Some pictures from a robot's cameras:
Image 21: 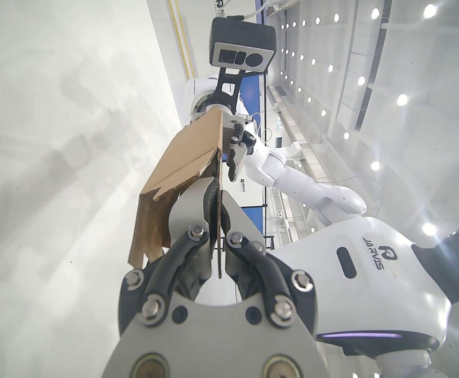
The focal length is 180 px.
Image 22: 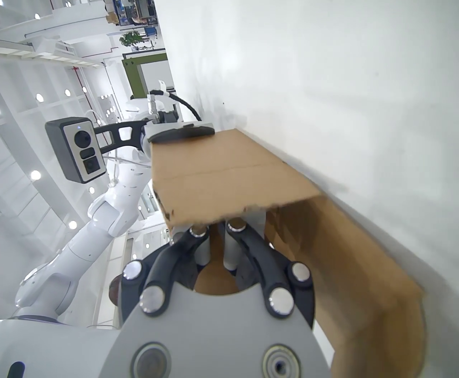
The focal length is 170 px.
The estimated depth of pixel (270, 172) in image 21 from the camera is 2 feet.
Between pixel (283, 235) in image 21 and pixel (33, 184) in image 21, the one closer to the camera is pixel (33, 184) in image 21.
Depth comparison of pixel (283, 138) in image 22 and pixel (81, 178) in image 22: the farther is pixel (81, 178) in image 22.
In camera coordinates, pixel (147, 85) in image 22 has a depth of 3 feet.
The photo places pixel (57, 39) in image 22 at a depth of 13 feet.
